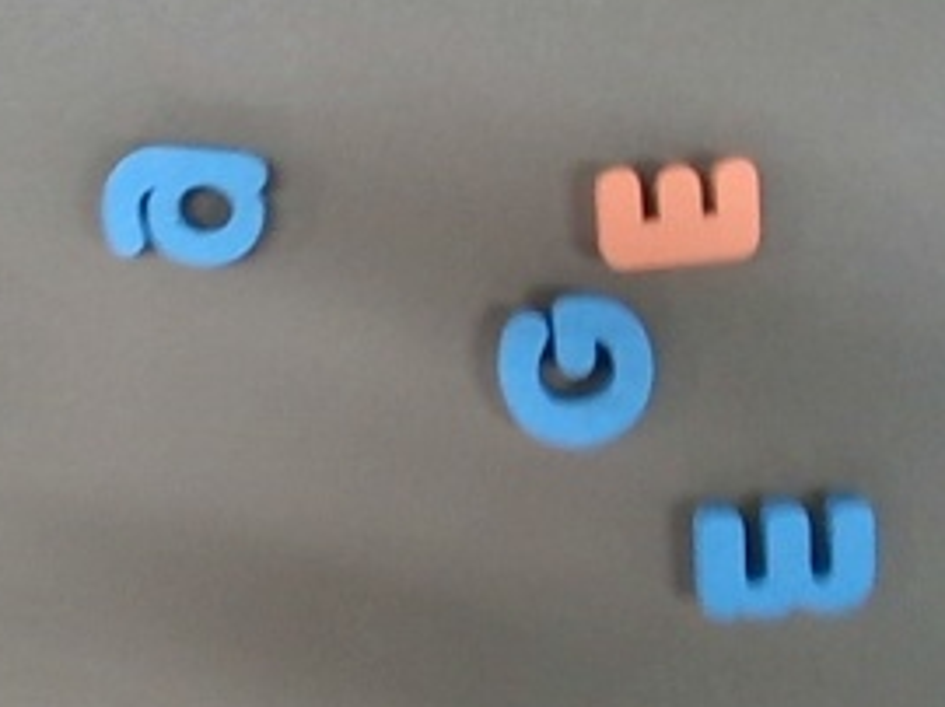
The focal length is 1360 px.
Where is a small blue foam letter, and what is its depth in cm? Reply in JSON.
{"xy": [155, 183], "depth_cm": 28.0}
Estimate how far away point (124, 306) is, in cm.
29.3
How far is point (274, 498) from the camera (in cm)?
30.1
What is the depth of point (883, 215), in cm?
28.1
